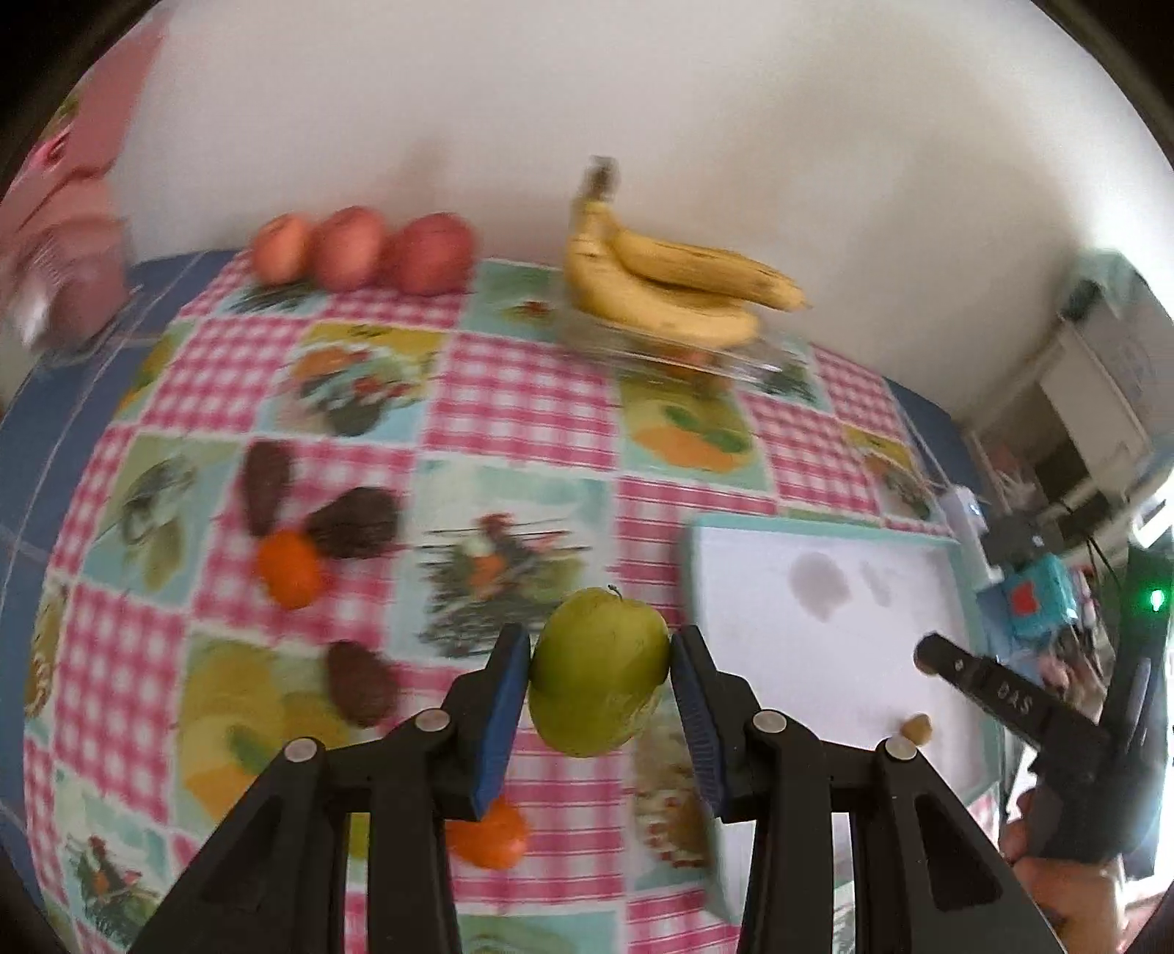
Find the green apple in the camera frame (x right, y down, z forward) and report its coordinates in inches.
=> (0.1, 1.4, 4.3)
